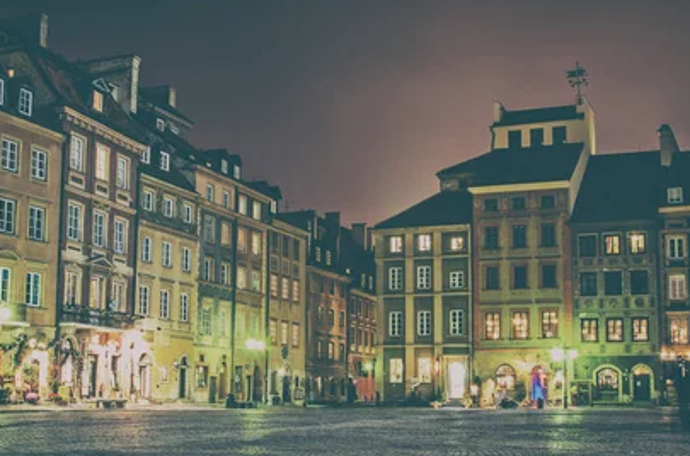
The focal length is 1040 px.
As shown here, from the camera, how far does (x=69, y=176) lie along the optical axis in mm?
49141

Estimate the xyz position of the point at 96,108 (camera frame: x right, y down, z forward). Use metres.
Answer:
(-12.83, -6.19, 53.85)

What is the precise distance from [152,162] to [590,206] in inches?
1110

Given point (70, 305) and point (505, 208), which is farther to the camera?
point (505, 208)

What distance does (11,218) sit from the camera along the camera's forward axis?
149ft

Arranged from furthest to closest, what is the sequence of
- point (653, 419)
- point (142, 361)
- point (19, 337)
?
point (142, 361)
point (19, 337)
point (653, 419)

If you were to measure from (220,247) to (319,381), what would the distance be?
19.1m

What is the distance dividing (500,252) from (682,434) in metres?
45.1

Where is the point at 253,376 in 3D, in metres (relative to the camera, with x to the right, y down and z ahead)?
(-6.06, 9.83, 68.46)

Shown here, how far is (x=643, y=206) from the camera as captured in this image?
6550cm

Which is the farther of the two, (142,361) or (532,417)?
(142,361)

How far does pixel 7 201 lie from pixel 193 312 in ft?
58.6

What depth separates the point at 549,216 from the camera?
6696 centimetres

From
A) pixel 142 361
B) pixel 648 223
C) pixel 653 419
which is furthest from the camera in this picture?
pixel 648 223

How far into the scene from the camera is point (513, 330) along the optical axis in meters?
66.9

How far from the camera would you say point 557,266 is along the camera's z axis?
66.4 metres

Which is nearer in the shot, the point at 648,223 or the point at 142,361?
the point at 142,361

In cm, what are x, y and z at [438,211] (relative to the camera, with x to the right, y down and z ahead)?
(645, -111, 7182)

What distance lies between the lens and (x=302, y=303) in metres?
77.2

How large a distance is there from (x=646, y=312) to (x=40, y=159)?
1463 inches

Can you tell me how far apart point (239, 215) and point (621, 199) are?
80.3ft

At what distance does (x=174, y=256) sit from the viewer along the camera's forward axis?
59221mm

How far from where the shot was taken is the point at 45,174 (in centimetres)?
4758
